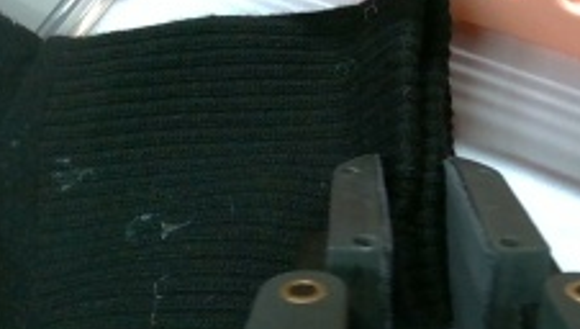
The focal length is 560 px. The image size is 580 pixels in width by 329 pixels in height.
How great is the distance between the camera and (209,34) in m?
0.122

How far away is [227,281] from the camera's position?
0.098m

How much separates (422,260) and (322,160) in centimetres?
2.7

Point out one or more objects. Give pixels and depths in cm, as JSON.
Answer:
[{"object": "sock", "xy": [139, 178], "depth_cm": 11.4}]

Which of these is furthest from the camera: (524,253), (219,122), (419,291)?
(219,122)

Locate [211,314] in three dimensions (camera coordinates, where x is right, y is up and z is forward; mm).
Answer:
(-13, -25, 97)

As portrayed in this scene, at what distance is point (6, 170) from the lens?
0.133 meters

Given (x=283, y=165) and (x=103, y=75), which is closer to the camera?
(x=283, y=165)

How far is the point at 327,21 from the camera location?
0.383 feet

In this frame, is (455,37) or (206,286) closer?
(206,286)

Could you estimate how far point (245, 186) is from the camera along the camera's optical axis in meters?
0.104

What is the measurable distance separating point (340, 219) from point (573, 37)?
6.8cm

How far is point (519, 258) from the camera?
65 mm

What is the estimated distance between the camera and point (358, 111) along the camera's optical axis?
103 millimetres

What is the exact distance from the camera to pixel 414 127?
0.303ft

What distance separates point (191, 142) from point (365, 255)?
56mm

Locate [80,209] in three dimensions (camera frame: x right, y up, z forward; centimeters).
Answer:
(-4.1, -0.9, 11.6)
